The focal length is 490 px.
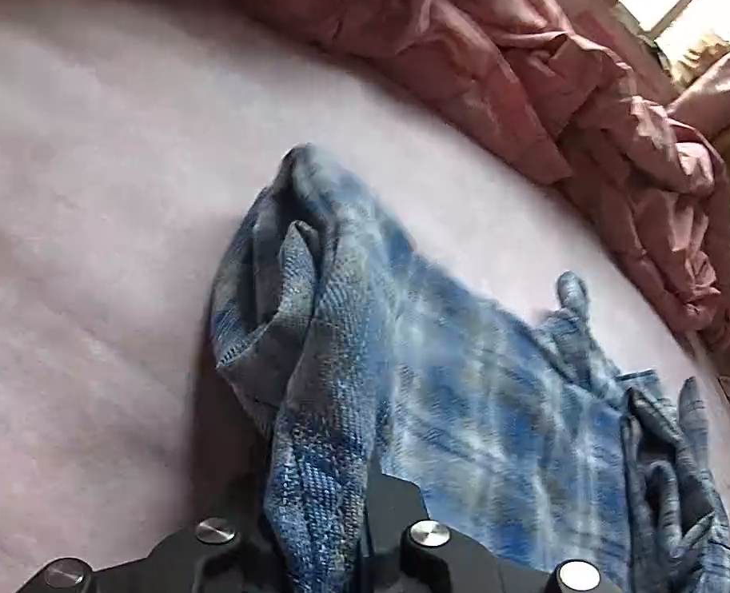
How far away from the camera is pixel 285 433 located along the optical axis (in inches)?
3.64

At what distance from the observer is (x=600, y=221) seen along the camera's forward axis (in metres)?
0.690

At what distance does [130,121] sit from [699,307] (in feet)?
2.966

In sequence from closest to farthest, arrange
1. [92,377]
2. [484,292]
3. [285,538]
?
[285,538]
[92,377]
[484,292]

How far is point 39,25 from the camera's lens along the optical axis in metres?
0.187

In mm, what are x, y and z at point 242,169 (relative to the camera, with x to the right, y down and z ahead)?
(-57, -61, 222)

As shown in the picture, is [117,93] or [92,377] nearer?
[92,377]

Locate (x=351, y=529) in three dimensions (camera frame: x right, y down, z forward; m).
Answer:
(-0.002, 0.043, 0.083)

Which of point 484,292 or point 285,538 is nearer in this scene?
point 285,538

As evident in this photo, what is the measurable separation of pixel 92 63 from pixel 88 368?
16.8 centimetres

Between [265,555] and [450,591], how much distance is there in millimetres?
33

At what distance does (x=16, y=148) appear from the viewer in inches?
5.52

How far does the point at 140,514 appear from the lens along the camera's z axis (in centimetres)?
10.5

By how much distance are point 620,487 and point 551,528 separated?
8.1 centimetres

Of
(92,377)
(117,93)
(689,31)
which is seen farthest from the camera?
(689,31)

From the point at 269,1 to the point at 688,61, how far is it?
1286 mm

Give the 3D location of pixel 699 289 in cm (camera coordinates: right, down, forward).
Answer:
(61.5, -1.7, 74.9)

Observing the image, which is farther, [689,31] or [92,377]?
[689,31]

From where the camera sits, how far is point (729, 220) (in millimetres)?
884

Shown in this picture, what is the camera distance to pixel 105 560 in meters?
0.092

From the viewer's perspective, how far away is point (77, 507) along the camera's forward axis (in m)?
0.096

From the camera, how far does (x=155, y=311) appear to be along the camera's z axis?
144mm

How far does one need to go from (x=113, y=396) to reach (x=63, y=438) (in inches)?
0.77
